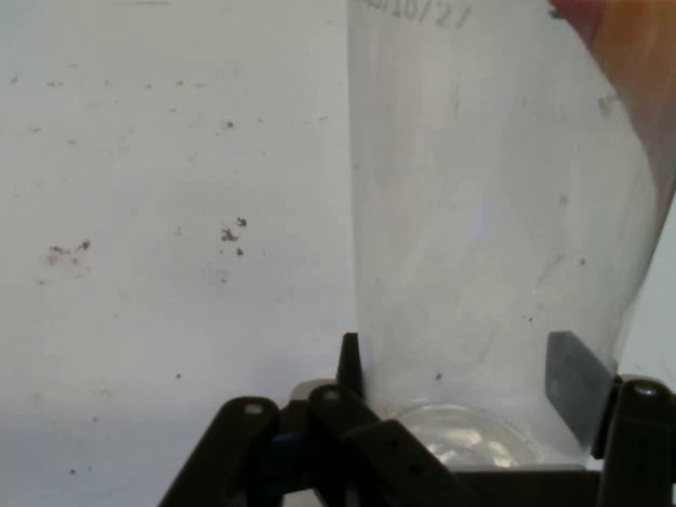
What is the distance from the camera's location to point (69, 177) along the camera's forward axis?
333mm

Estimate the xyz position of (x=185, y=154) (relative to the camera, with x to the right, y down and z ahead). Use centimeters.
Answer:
(-8.2, -5.3, 35.0)

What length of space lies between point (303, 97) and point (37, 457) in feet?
0.83

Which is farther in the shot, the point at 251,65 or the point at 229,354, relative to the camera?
the point at 251,65

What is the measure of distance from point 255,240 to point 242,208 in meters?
0.03

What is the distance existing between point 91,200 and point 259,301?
10.8 centimetres

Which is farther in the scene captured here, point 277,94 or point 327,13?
point 327,13

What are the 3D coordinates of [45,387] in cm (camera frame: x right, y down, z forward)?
(-10.7, 4.9, 24.1)

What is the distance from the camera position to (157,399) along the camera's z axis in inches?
9.38

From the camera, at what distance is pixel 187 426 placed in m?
0.23

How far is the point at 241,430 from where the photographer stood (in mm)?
123

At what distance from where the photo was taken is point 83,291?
0.28 m

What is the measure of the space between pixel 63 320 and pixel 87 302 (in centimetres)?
1.2

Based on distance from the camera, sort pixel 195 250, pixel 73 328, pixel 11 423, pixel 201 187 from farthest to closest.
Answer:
pixel 201 187 → pixel 195 250 → pixel 73 328 → pixel 11 423

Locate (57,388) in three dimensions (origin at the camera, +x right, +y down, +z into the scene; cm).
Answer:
(-10.2, 4.9, 24.1)

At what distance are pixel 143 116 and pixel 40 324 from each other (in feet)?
0.51

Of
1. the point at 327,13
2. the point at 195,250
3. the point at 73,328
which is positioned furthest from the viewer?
the point at 327,13

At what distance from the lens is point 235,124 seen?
0.37m

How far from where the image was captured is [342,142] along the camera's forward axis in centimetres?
36.3

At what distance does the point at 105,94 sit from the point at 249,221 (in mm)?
148

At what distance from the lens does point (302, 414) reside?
0.454 ft

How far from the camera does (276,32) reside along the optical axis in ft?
1.51

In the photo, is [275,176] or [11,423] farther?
[275,176]
